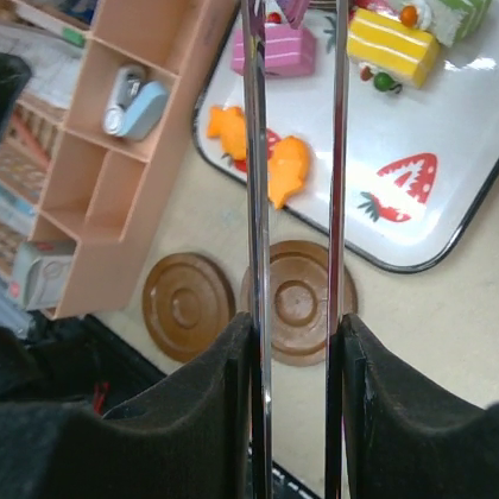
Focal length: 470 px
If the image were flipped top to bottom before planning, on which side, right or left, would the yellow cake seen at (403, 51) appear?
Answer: right
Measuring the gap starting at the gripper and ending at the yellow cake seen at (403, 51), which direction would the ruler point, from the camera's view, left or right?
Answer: right
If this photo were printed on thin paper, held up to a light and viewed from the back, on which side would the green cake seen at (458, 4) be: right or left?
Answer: left
